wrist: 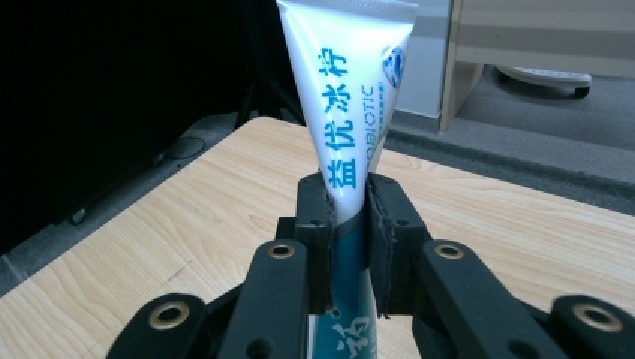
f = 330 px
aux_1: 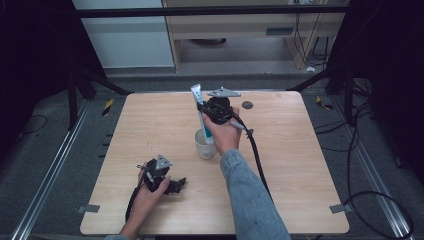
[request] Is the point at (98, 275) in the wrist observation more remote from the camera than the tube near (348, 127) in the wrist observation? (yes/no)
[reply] yes
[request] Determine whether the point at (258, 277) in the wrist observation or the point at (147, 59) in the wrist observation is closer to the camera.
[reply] I'd say the point at (258, 277) in the wrist observation.
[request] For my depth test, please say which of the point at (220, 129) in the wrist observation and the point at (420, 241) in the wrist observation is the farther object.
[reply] Looks like the point at (220, 129) in the wrist observation.
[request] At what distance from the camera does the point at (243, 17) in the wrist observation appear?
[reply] I'd estimate 126.4 centimeters.
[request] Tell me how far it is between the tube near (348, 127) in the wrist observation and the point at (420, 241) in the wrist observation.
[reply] ~3.6 centimeters
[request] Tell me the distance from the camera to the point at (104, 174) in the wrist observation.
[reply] It's 138.3 centimeters away.
